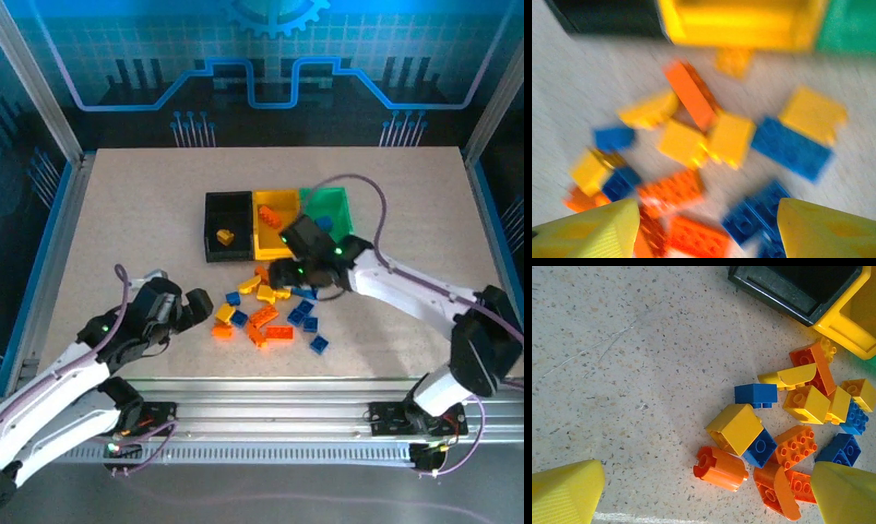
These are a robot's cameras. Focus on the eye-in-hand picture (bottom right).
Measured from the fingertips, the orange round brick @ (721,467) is 0.094 meters away.
